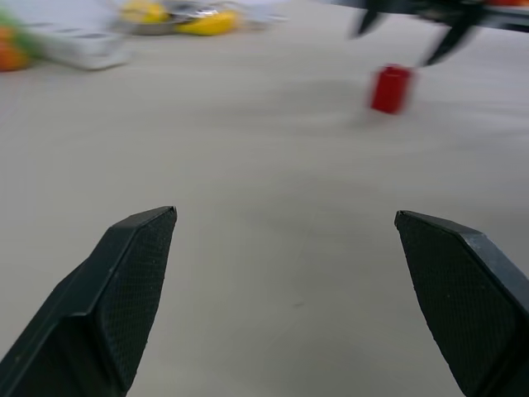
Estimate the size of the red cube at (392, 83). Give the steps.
Physical size ≈ 4.7 cm
Edge pixels: (386, 112), (396, 65)
Size in the image = √((396 − 386)² + (112 − 65)²) = 48 px
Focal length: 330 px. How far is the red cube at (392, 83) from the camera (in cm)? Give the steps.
Distance from the camera = focal length × physical size / size in the image = 330 × 4.7 / 48 = 32.3 cm
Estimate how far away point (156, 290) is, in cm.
8.3
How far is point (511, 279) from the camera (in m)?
0.06
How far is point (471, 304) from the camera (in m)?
0.07
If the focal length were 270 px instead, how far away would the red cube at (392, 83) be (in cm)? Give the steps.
Distance from the camera = focal length × physical size / size in the image = 270 × 4.7 / 48 = 26.4 cm
